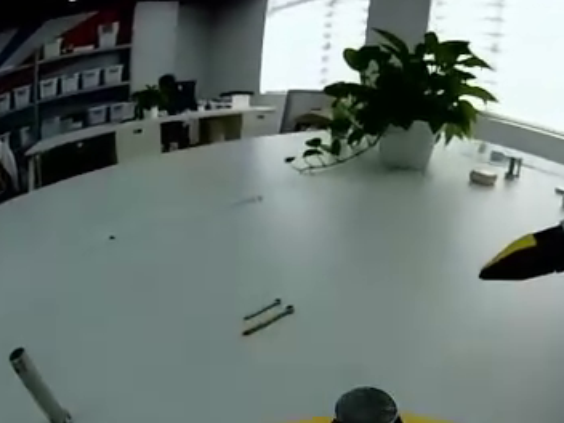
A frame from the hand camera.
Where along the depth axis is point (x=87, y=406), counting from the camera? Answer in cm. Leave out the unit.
18.1
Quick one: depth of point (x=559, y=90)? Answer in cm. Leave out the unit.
158.0
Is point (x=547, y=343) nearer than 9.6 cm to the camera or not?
No
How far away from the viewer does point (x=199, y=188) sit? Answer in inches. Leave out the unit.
25.4
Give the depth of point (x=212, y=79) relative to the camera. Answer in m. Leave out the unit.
5.324
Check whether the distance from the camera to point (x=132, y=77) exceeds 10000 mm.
No
